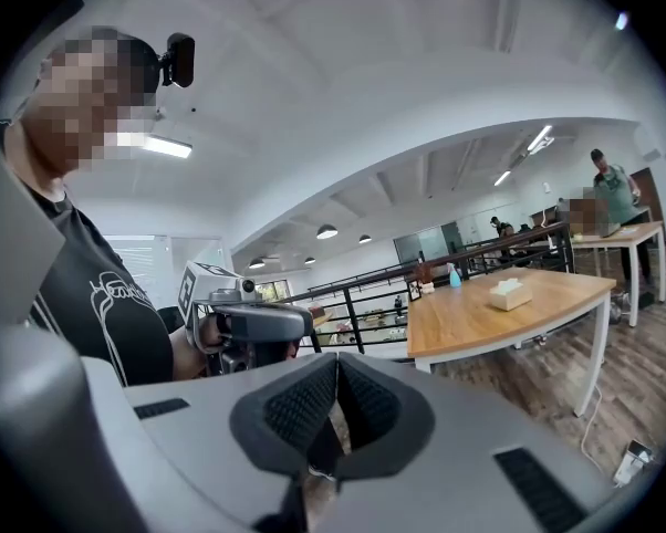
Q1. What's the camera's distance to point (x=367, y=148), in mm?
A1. About 1726 millimetres.

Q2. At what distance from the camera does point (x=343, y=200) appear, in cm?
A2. Approximately 570.2 centimetres.

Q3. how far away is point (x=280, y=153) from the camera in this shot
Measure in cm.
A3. The camera is 237.1 centimetres from point (x=280, y=153).

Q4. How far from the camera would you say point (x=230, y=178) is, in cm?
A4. Around 288.6 centimetres.

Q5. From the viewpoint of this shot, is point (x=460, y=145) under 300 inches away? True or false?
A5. true

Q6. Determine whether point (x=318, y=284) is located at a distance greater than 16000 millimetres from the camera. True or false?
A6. false

